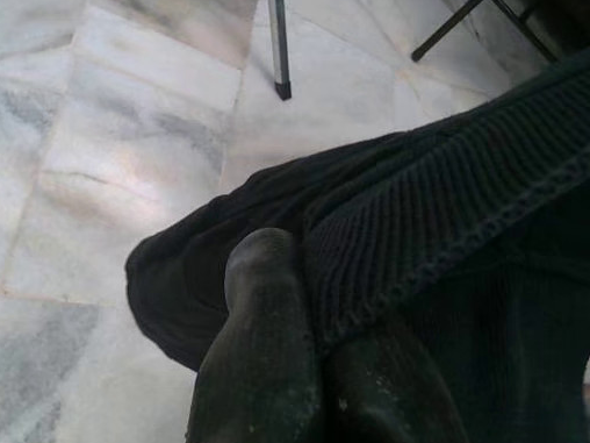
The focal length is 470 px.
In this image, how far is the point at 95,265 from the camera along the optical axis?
63.1cm

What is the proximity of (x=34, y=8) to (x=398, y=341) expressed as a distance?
3.080 feet

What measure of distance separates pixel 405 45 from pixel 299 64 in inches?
11.03

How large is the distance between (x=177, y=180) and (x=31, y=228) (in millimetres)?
221

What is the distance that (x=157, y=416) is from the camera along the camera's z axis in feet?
1.932

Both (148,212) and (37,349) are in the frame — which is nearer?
(37,349)

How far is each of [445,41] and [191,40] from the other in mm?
596

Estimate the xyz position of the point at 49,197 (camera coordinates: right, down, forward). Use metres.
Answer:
(-0.354, -0.035, 0.646)

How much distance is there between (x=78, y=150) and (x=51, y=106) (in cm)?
9.0

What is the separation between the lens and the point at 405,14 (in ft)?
3.608

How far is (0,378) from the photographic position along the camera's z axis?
54.6 centimetres

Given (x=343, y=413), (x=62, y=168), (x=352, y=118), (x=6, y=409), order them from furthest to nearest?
(x=352, y=118) → (x=62, y=168) → (x=6, y=409) → (x=343, y=413)

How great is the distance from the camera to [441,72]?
1050 millimetres

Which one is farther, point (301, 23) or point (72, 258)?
point (301, 23)

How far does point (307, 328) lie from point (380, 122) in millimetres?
903

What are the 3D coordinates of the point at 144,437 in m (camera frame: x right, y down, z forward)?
(-0.194, 0.279, 0.574)

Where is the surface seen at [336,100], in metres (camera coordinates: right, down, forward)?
(0.079, -0.233, 0.913)

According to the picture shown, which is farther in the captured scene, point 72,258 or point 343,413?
point 72,258

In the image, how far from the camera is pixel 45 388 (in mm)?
560

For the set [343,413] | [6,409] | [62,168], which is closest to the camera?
[343,413]

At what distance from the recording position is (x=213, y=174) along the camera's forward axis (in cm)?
75.2

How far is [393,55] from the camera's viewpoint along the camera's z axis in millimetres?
1024

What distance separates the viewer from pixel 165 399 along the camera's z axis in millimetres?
600
